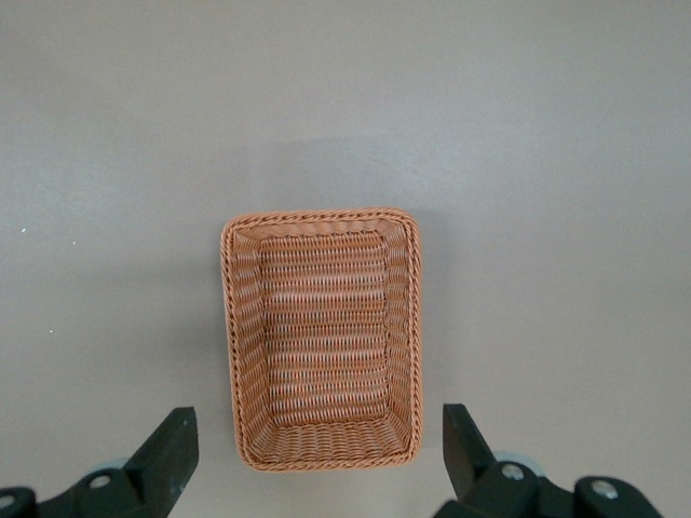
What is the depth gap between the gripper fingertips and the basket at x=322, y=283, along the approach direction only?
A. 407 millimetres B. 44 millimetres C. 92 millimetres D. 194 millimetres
A.
